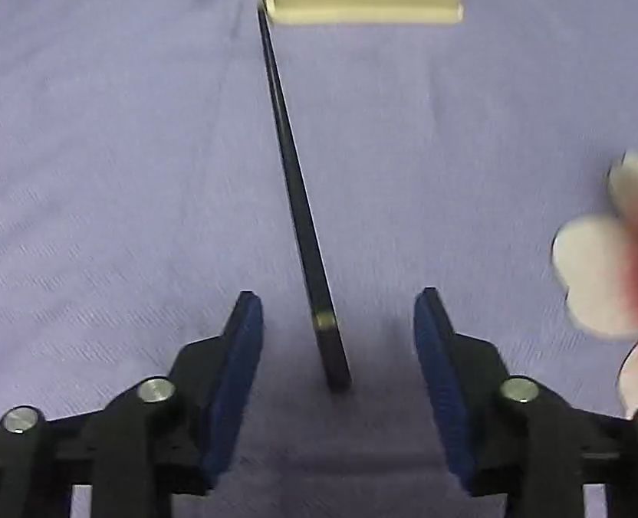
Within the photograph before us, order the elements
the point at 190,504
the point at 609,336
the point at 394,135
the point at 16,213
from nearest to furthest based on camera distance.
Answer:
the point at 190,504
the point at 609,336
the point at 16,213
the point at 394,135

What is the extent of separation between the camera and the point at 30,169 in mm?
189

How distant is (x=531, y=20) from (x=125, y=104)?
0.935ft

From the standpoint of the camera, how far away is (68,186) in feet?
0.606

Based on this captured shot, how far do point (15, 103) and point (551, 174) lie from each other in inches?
11.28

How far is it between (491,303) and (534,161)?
8.6 cm

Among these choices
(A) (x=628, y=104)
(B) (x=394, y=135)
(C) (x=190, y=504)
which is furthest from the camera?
(A) (x=628, y=104)

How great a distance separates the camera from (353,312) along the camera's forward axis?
161 millimetres

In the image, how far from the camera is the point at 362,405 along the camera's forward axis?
0.143 m

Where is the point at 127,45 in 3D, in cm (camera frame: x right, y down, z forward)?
(-11.8, -12.4, 24.6)

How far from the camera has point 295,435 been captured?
5.38 inches

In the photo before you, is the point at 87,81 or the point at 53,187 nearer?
the point at 53,187

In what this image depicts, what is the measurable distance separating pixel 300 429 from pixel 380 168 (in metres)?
0.114

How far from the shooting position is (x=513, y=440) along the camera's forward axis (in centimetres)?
7.3

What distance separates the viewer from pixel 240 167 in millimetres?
195

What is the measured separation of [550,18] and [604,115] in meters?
0.119

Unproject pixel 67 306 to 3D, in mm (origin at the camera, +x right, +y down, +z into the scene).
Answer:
(-91, 20, 155)

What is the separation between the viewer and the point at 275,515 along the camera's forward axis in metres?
0.122

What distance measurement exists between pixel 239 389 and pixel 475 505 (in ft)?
0.271

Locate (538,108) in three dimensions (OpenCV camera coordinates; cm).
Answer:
(12.1, -8.0, 22.9)

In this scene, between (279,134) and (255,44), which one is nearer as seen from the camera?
(279,134)

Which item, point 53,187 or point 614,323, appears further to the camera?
point 53,187

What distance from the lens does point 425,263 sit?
6.78 inches
